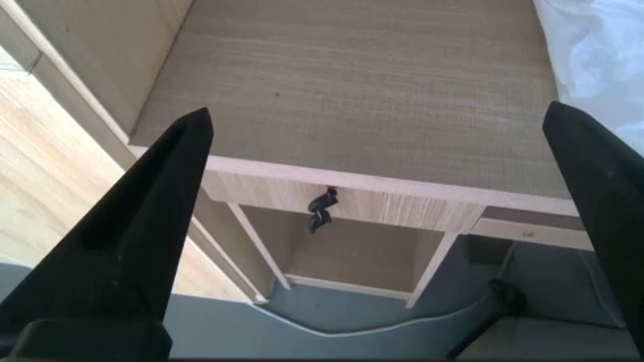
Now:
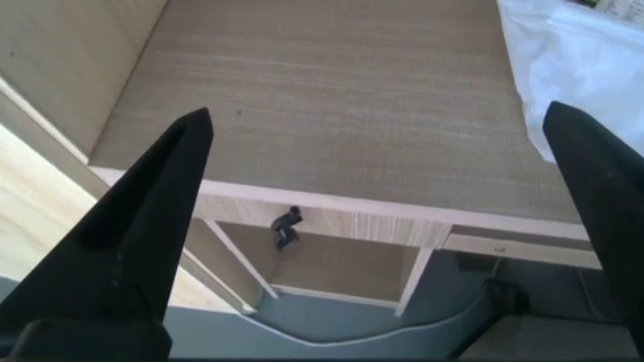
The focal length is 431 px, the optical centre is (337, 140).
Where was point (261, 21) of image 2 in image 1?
[294, 7]
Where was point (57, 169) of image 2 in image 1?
[100, 147]
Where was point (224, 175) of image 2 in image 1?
[262, 155]
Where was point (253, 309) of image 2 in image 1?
[265, 300]
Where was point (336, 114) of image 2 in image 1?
[373, 97]
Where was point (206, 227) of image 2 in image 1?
[230, 212]
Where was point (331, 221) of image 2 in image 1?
[362, 204]
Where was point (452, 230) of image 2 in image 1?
[484, 212]
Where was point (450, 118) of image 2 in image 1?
[485, 102]
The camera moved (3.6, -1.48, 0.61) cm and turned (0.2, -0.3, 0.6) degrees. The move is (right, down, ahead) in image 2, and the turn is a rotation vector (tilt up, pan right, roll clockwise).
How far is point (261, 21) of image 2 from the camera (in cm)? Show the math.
Match in image 1: (294, 7)
Lens distortion: small
With the camera's turn undone = (294, 7) rotated by (-0.2, 0.3, -0.6) degrees = (295, 9)
Shift in x = 295 − 261 = 34 px
Pixels from centre = 295 − 337 = -42 px
Depth = (focal length × move right − pixels from centre × move ahead) ÷ shift = (431 × 3.6 − (-42) × 0.61) ÷ 34 = (1551.6 − (-25.62)) ÷ 34 = 1577.22 ÷ 34 = 46.4 cm
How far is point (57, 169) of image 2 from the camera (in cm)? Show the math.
Match in image 1: (100, 147)
Lens distortion: small
With the camera's turn undone = (100, 147) rotated by (-0.2, 0.3, -0.6) degrees = (103, 151)
Shift in x = 103 − 57 = 46 px
Pixels from centre = 103 − 337 = -234 px
Depth = (focal length × move right − pixels from centre × move ahead) ÷ shift = (431 × 3.6 − (-234) × 0.61) ÷ 46 = (1551.6 − (-142.74)) ÷ 46 = 1694.34 ÷ 46 = 36.8 cm
